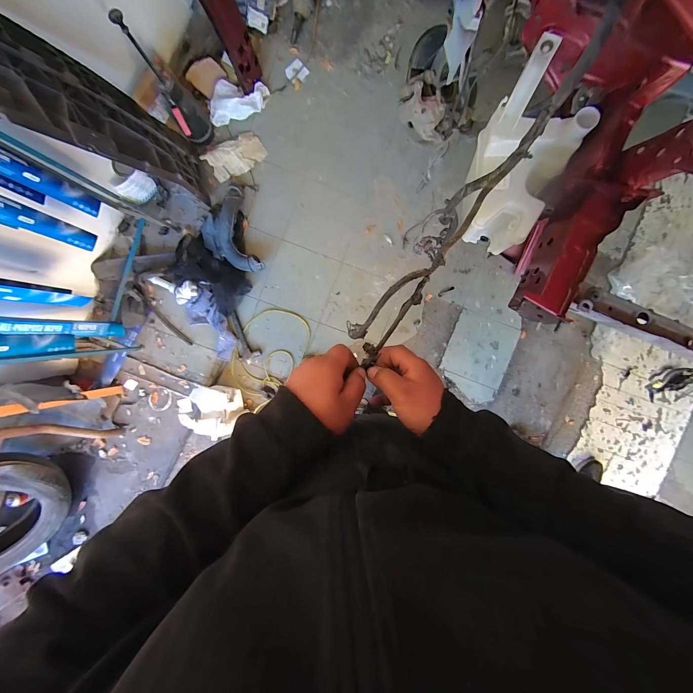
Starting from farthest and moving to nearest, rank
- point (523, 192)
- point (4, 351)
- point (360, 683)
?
point (4, 351), point (523, 192), point (360, 683)

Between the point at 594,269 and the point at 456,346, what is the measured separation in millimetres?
747

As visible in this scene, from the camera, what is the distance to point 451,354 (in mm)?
1387

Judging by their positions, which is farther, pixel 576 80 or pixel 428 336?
pixel 428 336

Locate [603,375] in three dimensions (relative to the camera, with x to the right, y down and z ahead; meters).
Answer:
(1.195, 0.136, 1.371)

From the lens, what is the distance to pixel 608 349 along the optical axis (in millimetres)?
1371

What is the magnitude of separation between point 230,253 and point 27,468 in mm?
1181

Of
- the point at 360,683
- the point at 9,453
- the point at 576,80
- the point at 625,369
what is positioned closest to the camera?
the point at 360,683

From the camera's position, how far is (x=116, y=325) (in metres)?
1.333

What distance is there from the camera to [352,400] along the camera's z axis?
343mm

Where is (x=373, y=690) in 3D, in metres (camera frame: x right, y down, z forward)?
(0.013, 0.159, 0.136)

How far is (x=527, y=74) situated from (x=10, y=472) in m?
1.975

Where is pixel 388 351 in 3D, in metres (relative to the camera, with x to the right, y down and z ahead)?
(0.059, 0.007, 0.408)

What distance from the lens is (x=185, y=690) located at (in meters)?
0.141

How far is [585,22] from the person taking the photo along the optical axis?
0.423 meters

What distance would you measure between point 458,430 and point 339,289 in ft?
3.581

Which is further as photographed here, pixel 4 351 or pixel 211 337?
pixel 211 337

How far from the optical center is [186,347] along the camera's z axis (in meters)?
1.405

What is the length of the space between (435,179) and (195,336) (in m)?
1.328

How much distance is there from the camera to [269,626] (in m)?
0.163

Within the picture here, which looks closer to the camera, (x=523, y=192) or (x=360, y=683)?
(x=360, y=683)

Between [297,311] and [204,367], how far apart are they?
50.6 cm

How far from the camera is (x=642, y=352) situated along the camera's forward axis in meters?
1.365
